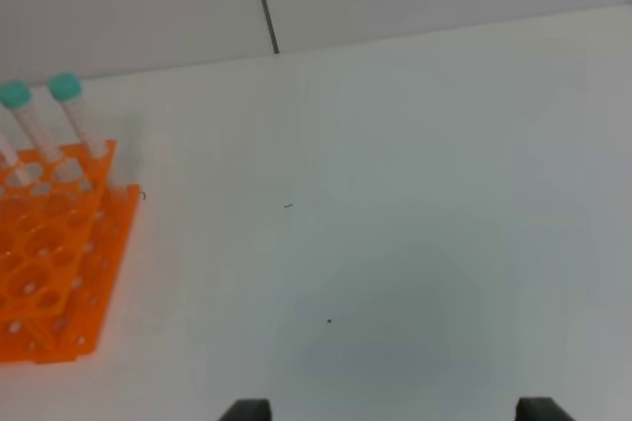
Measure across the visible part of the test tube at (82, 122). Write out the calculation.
Real size ≈ 6.6 cm
Edges: (58, 74), (100, 157)
Apparent size = √((100 - 58)² + (157 - 74)²) = 93 px
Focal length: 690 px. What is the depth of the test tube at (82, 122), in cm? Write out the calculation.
Depth = focal length · real size / apparent size = 690 · 6.6 / 93 = 49.0 cm
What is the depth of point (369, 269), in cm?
48.8
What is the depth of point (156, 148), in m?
0.607
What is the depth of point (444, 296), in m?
0.463
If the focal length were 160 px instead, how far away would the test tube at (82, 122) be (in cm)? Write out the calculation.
Depth = focal length · real size / apparent size = 160 · 6.6 / 93 = 11.4 cm
